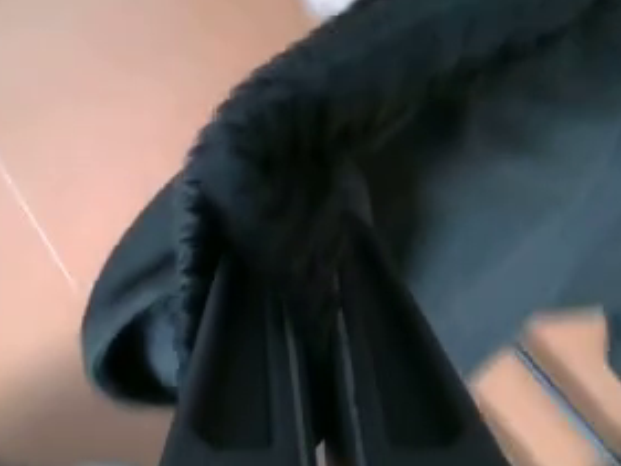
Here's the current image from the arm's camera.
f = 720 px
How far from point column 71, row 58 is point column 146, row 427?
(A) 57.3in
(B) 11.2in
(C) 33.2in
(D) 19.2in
C
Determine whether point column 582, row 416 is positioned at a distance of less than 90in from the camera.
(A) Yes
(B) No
A
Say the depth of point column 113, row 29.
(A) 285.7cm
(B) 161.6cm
B
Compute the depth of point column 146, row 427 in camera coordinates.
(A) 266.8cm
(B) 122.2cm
B
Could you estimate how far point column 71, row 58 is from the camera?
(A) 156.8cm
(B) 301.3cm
A
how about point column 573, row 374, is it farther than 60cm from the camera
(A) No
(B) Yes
B
